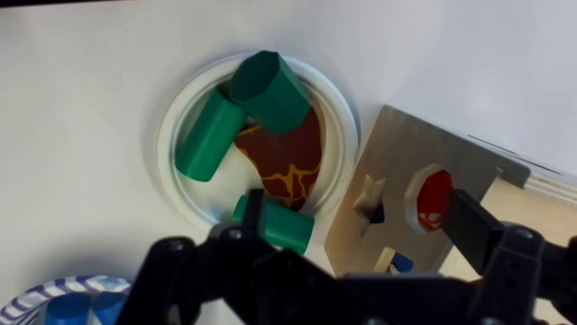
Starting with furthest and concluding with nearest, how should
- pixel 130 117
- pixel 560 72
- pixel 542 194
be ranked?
pixel 560 72, pixel 130 117, pixel 542 194

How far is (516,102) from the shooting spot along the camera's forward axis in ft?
0.944

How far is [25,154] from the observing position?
22.9 centimetres

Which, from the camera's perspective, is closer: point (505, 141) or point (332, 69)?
point (332, 69)

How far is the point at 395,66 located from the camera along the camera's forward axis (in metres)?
0.255

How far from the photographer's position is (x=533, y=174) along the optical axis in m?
0.138

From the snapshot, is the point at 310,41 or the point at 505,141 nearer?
the point at 310,41

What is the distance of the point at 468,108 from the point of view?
280 mm

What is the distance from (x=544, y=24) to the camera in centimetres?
26.7

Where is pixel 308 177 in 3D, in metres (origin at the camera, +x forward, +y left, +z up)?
(0.260, -0.014, -0.010)

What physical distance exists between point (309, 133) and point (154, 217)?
5.46 inches

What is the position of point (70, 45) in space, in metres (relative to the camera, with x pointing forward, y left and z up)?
(0.211, 0.141, 0.076)

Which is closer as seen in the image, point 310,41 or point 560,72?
point 310,41

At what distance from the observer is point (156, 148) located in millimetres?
231

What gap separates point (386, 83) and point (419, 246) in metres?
0.131

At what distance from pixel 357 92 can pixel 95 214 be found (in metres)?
0.222

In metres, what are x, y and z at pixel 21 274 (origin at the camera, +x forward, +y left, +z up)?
(0.261, 0.212, -0.087)

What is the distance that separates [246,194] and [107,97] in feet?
0.392

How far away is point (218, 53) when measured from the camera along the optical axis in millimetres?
229

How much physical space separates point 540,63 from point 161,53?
11.89 inches

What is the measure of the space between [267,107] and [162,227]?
13.9cm

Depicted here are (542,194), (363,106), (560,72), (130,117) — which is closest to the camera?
(542,194)

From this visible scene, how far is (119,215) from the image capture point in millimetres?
257
